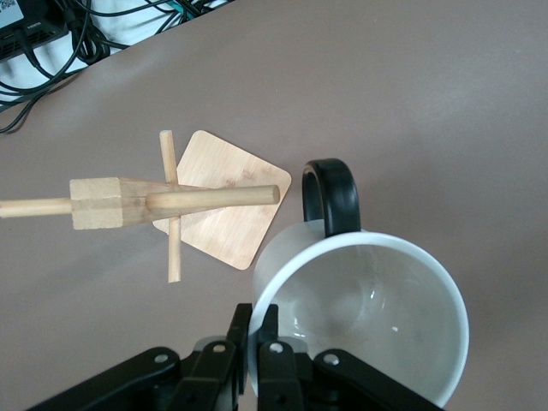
Check whether the distance from the camera to the surface at x=392, y=284 exceeds 5.6 inches. Yes.
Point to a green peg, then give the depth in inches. I can't find the green peg in this picture.
Check whether the camera can see a rack peg. Yes.
I want to know how far the surface at x=217, y=45 is from the camera. Use inches. 19.4 inches.
